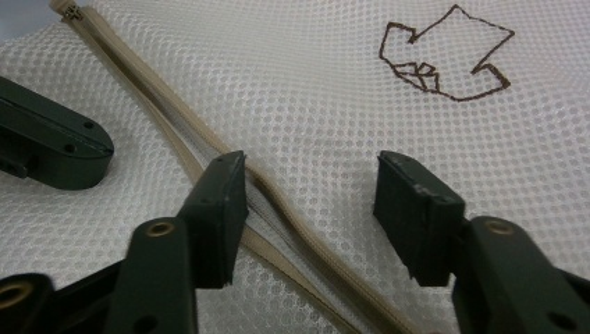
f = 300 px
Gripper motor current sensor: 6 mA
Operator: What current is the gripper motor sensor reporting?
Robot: The gripper motor current sensor reports 6 mA.
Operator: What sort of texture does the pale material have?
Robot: It has a mesh texture with lots of tiny holes.
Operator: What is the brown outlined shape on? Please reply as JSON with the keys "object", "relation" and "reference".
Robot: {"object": "brown outlined shape", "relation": "on", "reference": "white fabric"}
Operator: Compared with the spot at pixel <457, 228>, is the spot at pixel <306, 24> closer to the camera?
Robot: no
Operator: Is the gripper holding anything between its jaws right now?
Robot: No, its jaws are open and nothing is gripped between them.
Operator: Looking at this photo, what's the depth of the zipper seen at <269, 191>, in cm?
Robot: Its depth is about 9.5 cm.
